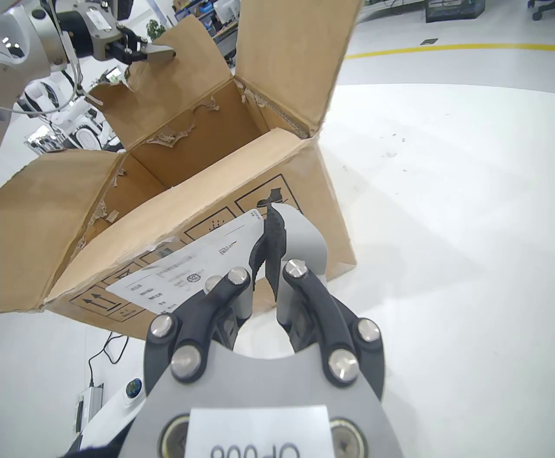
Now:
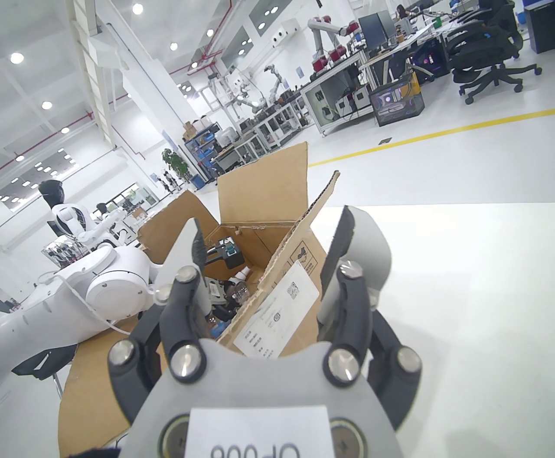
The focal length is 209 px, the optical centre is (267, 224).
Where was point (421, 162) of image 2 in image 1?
[467, 75]
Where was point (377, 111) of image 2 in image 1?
[427, 2]
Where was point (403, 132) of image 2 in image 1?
[452, 35]
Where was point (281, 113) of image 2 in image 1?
out of view
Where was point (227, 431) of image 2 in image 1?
on the gripper
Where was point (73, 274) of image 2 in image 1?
out of view
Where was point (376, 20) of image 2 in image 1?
out of view
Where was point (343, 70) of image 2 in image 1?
out of view
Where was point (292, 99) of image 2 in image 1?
out of view
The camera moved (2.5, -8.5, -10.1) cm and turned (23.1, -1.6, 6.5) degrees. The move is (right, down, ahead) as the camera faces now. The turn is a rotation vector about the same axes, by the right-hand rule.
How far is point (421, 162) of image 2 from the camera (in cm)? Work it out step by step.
Same point in image 1: (467, 75)
Lens distortion: too large to triangulate
Depth by eye ≈ 154.5 cm
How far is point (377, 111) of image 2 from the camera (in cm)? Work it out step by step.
Same point in image 1: (427, 2)
Lens distortion: too large to triangulate
Depth by eye ≈ 249.1 cm
